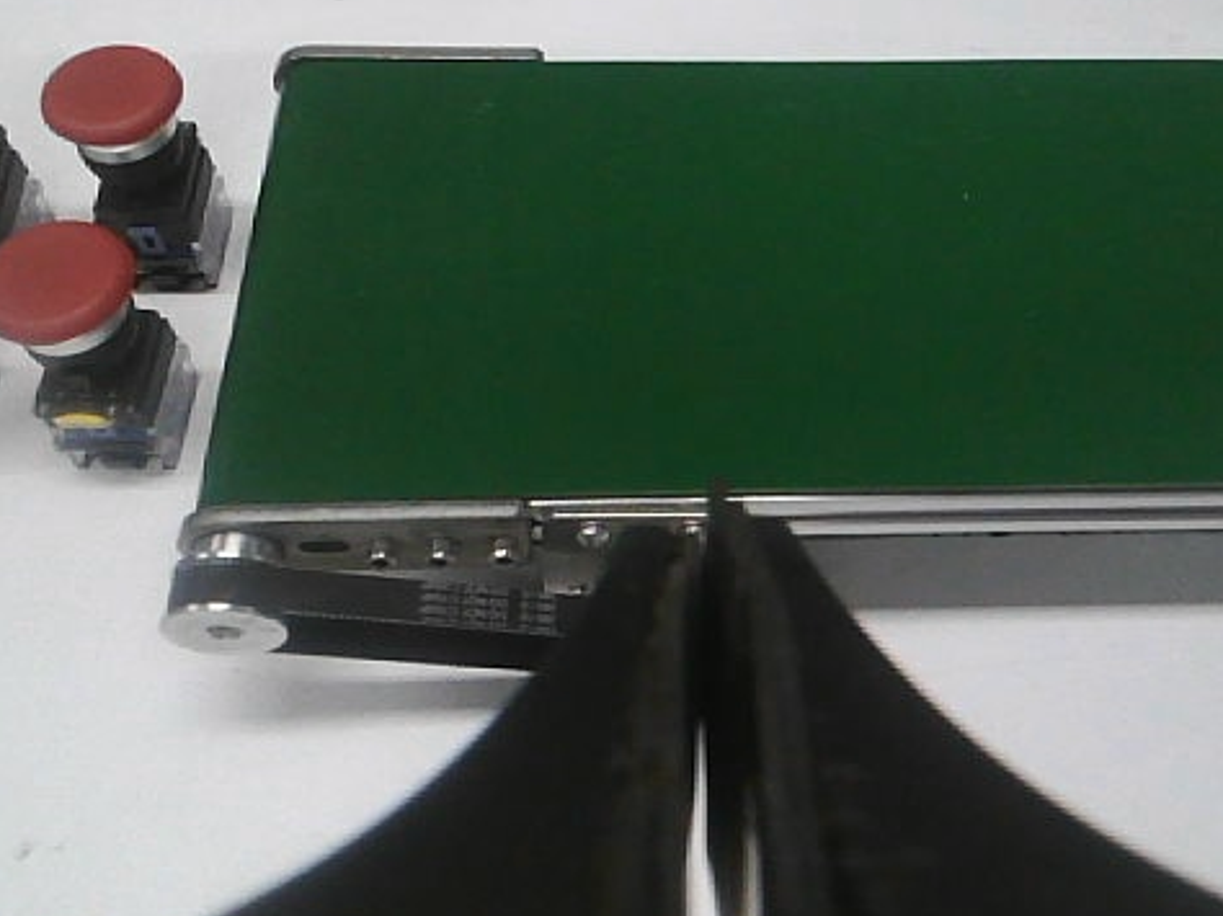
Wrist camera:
What gripper opening do I need for the red button @ 112,94?
[1] 6 centimetres
[2] 4 centimetres
Answer: 2
